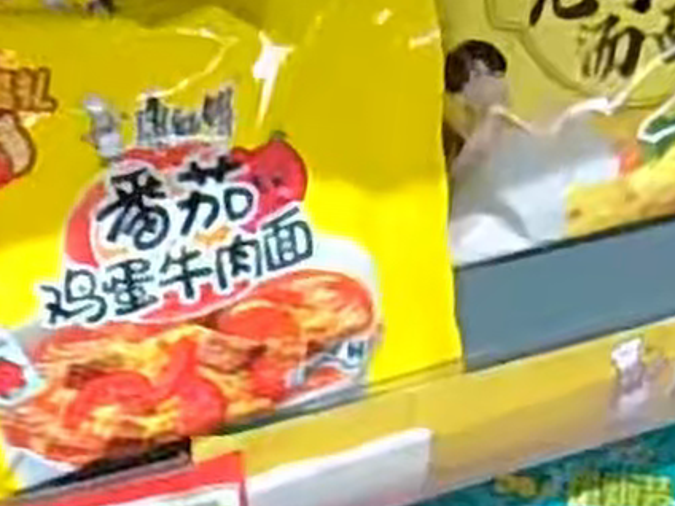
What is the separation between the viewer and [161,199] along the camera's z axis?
33.9cm

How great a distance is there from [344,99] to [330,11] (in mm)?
28

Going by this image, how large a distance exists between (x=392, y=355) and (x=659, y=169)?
0.114m

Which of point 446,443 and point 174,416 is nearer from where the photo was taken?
point 174,416

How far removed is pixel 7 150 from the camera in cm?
32.6

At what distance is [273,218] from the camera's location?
35.4cm

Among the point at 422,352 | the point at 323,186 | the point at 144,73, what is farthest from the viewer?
the point at 422,352

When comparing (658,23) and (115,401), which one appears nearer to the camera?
(115,401)

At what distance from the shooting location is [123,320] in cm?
34.4

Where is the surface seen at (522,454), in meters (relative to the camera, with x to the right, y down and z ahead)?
(0.063, 0.069, 0.433)

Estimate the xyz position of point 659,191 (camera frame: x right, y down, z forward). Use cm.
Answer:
(10.9, -2.1, 43.8)

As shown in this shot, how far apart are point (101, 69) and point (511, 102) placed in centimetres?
14.9

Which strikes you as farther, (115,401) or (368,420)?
(368,420)

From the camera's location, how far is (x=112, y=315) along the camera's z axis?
1.122 feet

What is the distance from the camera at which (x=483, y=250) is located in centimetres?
43.6

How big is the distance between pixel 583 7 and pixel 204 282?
0.165 m

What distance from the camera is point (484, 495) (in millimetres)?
565

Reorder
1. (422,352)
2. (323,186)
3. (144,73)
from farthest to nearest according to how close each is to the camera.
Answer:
(422,352) → (323,186) → (144,73)

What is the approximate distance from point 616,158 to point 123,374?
0.607ft

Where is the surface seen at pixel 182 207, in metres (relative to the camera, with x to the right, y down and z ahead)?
(-0.043, -0.013, 0.341)

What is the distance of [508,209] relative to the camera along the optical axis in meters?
0.428

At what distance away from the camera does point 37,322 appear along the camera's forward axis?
1.102 feet

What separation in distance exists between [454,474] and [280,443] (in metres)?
0.068
